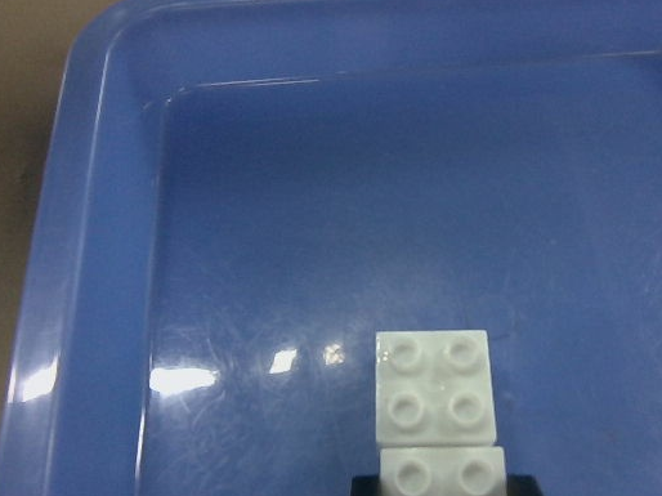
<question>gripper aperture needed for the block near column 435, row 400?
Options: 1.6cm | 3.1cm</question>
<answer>3.1cm</answer>
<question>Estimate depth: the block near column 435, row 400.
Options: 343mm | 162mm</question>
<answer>162mm</answer>
